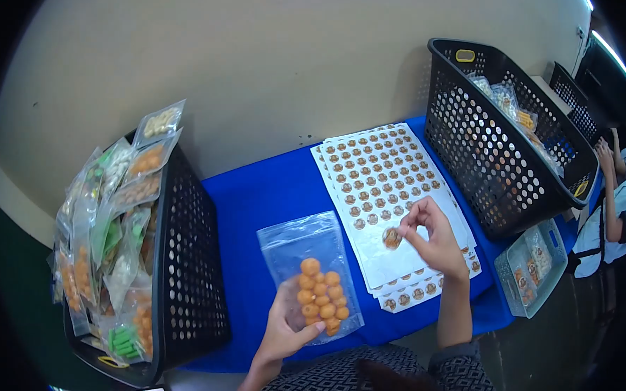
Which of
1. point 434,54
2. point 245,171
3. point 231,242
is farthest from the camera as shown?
point 245,171

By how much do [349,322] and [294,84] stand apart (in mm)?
542

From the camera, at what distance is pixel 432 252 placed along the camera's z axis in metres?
0.232

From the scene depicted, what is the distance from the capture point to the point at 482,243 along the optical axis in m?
0.461

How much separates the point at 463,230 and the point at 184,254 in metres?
0.679

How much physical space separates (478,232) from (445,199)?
0.144 m

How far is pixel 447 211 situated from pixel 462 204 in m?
0.060

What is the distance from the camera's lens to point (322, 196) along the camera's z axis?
0.623m

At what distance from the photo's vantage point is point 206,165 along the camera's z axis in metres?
0.654

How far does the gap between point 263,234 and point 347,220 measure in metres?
0.357

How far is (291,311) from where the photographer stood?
241 mm

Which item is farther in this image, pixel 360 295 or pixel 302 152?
pixel 302 152

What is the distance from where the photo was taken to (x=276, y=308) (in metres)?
0.238

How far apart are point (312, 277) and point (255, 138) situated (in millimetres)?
512

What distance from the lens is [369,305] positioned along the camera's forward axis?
18.08 inches

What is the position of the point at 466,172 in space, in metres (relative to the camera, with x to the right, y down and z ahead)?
(0.410, -0.060, 0.466)

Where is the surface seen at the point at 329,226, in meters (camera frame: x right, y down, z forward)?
(0.020, 0.038, 0.262)

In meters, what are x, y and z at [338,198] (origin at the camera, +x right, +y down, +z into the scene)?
(0.071, 0.009, 0.606)

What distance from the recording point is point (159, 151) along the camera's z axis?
1.069ft

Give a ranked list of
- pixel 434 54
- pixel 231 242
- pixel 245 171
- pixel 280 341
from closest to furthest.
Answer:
1. pixel 280 341
2. pixel 434 54
3. pixel 231 242
4. pixel 245 171

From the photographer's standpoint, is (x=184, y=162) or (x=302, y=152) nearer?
(x=184, y=162)

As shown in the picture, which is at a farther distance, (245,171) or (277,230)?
(245,171)

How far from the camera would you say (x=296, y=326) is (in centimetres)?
23.6
